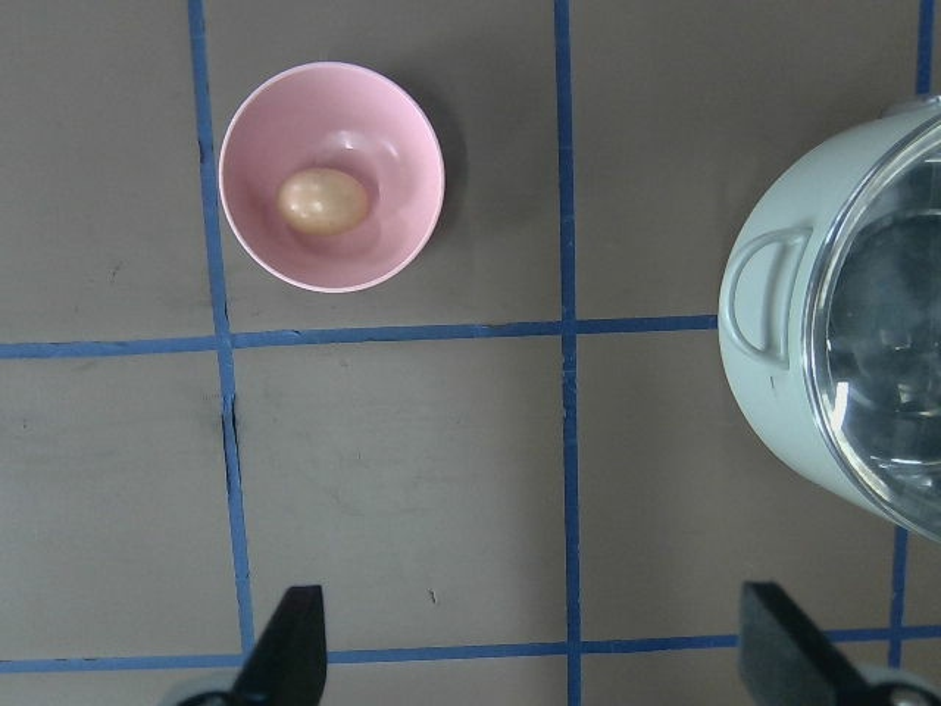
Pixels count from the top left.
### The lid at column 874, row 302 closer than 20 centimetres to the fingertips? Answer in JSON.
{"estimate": false}

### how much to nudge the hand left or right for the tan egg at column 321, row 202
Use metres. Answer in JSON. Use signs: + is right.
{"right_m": -0.109}

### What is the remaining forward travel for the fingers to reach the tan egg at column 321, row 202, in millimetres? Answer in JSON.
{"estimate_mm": 280}

